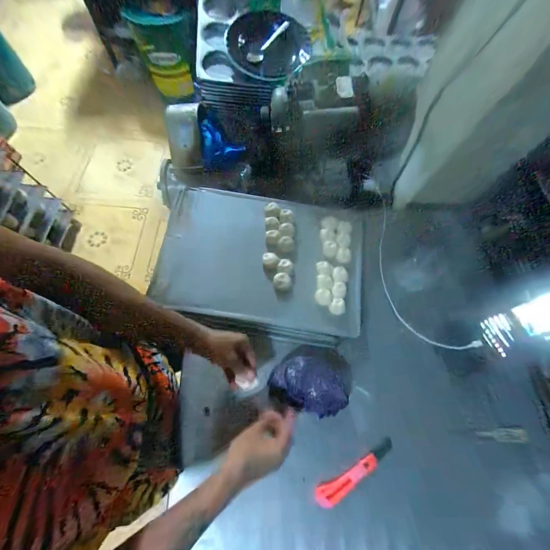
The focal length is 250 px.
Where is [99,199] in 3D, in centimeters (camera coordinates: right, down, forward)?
(-114.7, -49.7, 165.4)

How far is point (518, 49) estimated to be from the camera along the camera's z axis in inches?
18.51

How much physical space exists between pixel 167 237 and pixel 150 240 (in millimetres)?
1032

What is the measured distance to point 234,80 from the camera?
73.9cm

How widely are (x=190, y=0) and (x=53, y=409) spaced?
1.31 metres

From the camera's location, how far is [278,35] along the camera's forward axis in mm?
697

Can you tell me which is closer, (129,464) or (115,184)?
(129,464)

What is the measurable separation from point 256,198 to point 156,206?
119.5cm

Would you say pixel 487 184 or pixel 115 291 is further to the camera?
pixel 487 184

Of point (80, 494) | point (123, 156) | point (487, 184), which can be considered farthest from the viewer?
point (123, 156)

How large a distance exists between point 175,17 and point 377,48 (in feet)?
3.09

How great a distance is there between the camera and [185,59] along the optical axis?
143.9cm

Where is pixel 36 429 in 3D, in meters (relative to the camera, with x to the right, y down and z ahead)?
(-0.198, 0.128, 0.210)

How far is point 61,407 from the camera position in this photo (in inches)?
9.28

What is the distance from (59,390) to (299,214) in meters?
0.55

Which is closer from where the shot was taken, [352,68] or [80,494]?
[80,494]

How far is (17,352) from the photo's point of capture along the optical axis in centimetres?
20.4

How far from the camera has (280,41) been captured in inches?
27.56

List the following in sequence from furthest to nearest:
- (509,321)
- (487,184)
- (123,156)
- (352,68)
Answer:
1. (123,156)
2. (352,68)
3. (487,184)
4. (509,321)

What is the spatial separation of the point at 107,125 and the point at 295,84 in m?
1.86

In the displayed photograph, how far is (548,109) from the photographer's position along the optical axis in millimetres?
513

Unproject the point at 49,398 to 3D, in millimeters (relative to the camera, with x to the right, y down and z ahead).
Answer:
(-201, 110, 225)

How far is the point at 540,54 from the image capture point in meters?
0.45
